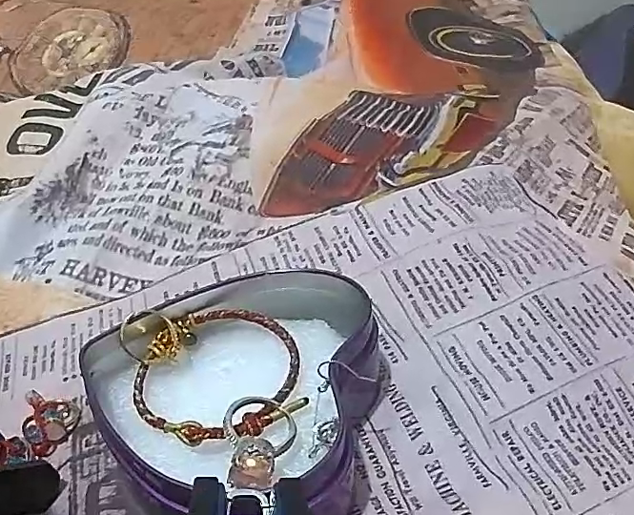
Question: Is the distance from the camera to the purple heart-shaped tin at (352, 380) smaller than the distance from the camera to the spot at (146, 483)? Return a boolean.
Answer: False

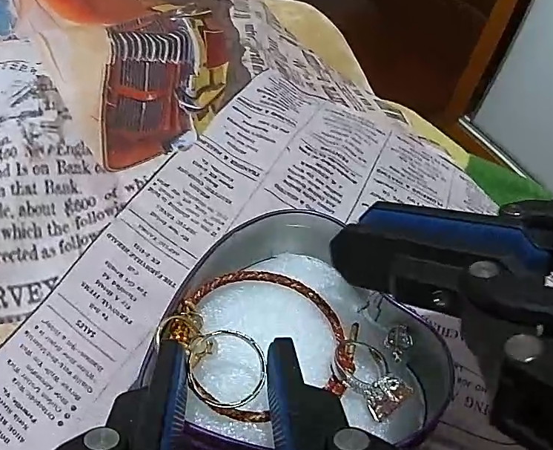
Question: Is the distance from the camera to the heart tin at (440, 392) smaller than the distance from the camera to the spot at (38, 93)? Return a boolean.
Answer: True

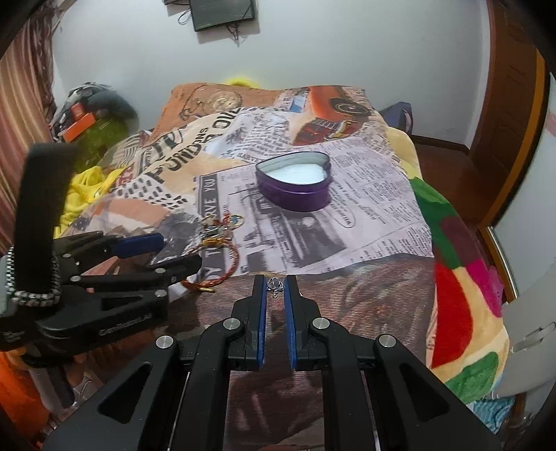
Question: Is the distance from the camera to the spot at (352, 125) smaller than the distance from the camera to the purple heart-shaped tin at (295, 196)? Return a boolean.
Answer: False

